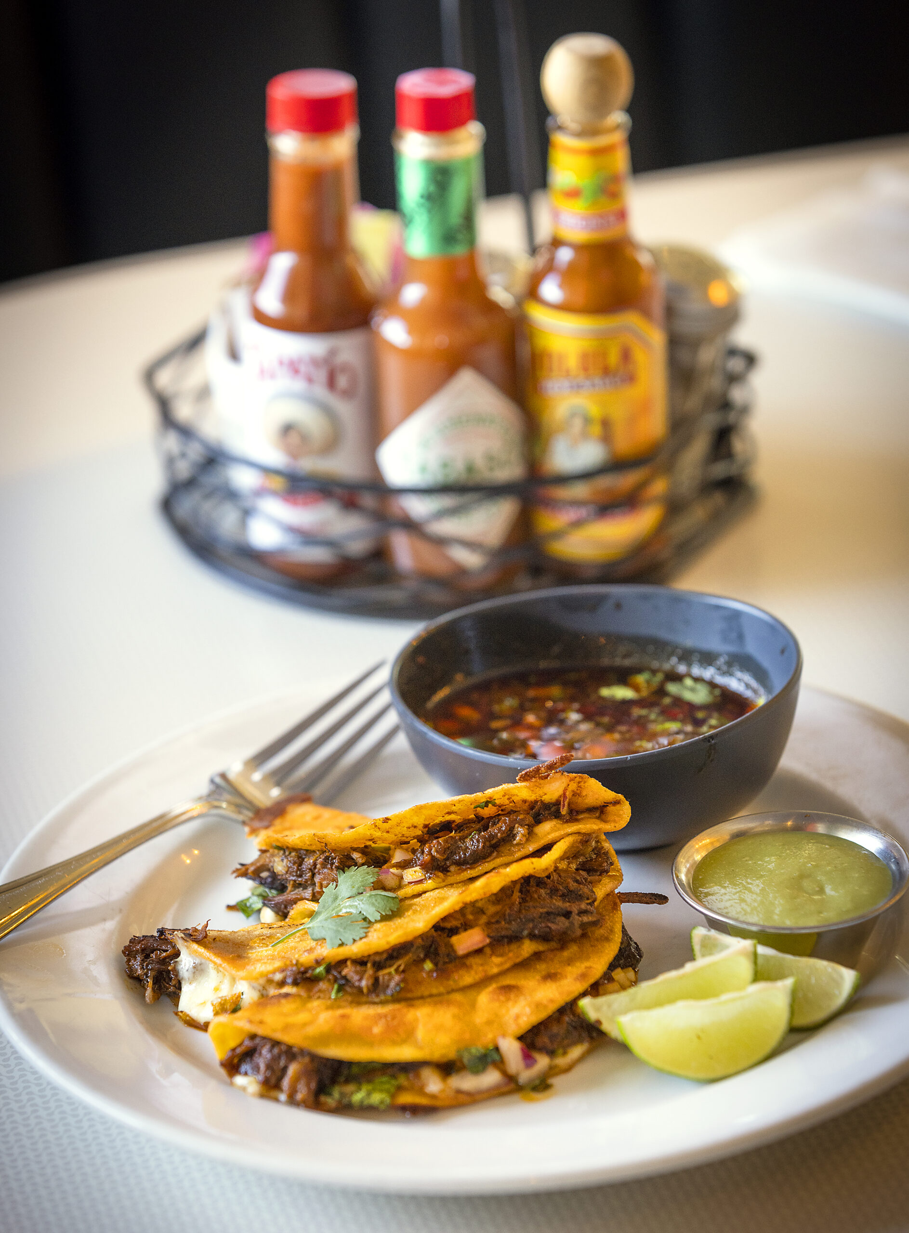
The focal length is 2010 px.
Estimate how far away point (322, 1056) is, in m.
0.490
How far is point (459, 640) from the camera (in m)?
0.639
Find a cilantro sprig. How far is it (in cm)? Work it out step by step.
Location: (348, 909)
Edge pixels: (271, 945), (388, 890)
Size in the image = √((388 - 271)² + (945 - 890)²) = 129 px
True size ≈ 3.3 cm
Distance from the camera = focal length · true size / size in the image = 2010 · 3.3 / 129 = 51.4 cm
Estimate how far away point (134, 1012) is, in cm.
52.2
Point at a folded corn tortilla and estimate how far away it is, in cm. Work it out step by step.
Location: (276, 958)
Edge pixels: (180, 988), (621, 877)
Size in the image = √((621 - 180)² + (988 - 877)²) = 455 px
True size ≈ 11.6 cm
Distance from the camera = focal length · true size / size in the image = 2010 · 11.6 / 455 = 51.2 cm
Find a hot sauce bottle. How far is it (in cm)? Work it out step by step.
Location: (595, 320)
Edge pixels: (587, 34), (595, 571)
Size in the image = √((595 - 587)² + (571 - 34)²) = 537 px
True size ≈ 18.8 cm
Distance from the camera = focal length · true size / size in the image = 2010 · 18.8 / 537 = 70.4 cm
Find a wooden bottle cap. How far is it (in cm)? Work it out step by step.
Location: (586, 79)
Edge pixels: (553, 113), (618, 45)
Size in the image = √((618 - 553)² + (113 - 45)²) = 94 px
True size ≈ 3.2 cm
Distance from the camera = focal length · true size / size in the image = 2010 · 3.2 / 94 = 68.4 cm
